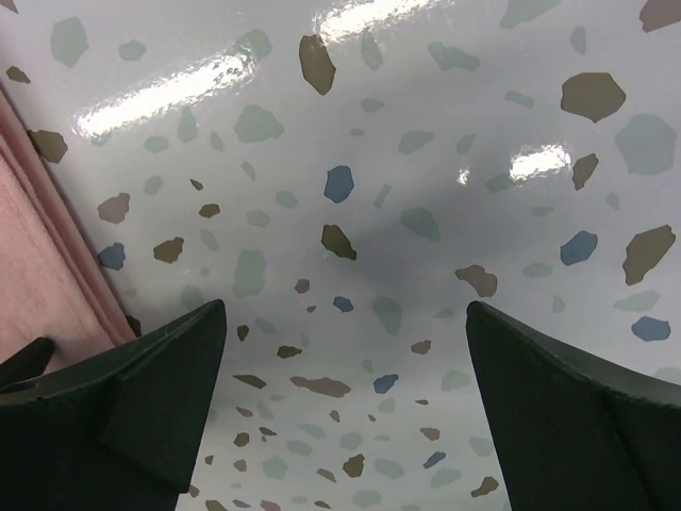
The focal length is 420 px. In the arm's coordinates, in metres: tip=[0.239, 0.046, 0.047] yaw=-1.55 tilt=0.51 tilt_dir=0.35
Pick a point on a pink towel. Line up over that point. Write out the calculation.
Pink towel: pixel (55, 293)
Where the gripper would land: (362, 267)
Offset right in the picture ≈ -0.145 m
Offset up in the picture ≈ -0.017 m
Picture right, in the arm's axes = (cos(yaw), sin(yaw)) = (cos(-1.55), sin(-1.55)) = (0.021, -1.000)
Picture up, in the arm's axes = (-sin(yaw), cos(yaw)) = (1.000, 0.021)
Move = offset right × picture right + offset up × picture up = -0.145 × (0.021, -1.000) + (-0.017) × (1.000, 0.021) = (-0.020, 0.145) m
New position = tip + move = (0.239, 0.046) + (-0.020, 0.145) = (0.219, 0.191) m
Distance to move = √((-0.020)² + 0.145²) = 0.146 m
Lined up before the move (within 0.02 m)? 0.146 ≥ 0.02, so no
